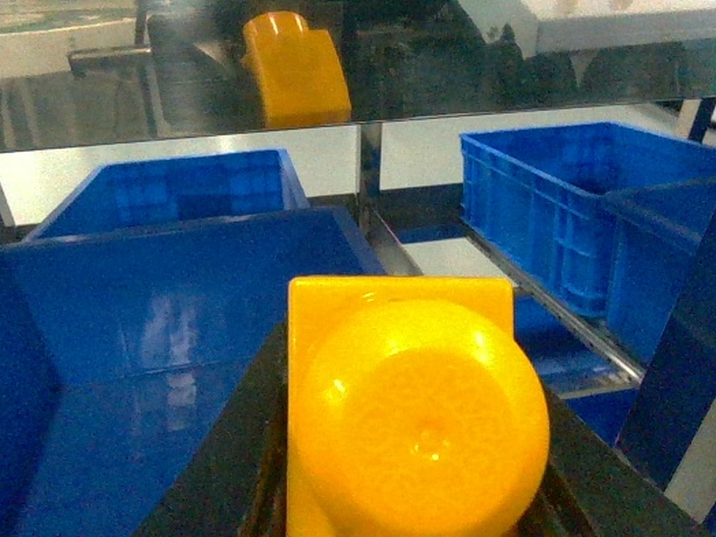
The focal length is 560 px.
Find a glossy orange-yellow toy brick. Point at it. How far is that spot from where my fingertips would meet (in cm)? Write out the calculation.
Where the fingertips would meet: at (375, 346), depth ≈ 10.0 cm
Glossy orange-yellow toy brick: at (405, 406), depth ≈ 6.2 cm
Forward = object depth − fingertip depth = 6.2 − 10.0 = -3.8 cm
Right of the fingertips ≈ 0.0 cm
Down from the fingertips ≈ -0.2 cm
Distance = √(forward² + right² + down²) = √((-3.8)² + 0.0² + (-0.2)²) = 3.8 cm
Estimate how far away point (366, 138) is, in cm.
89.7
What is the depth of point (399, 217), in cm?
104.0
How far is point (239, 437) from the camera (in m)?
0.067
